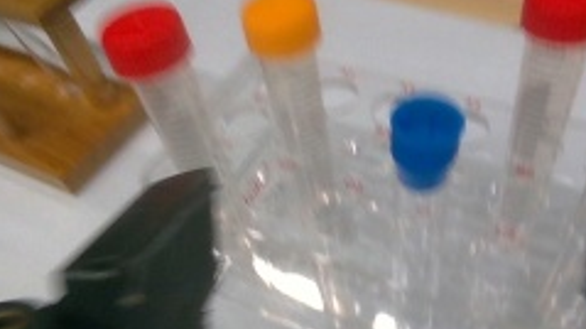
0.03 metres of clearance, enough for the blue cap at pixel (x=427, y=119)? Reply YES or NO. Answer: YES
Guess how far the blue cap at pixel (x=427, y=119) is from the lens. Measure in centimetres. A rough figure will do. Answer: 12 centimetres
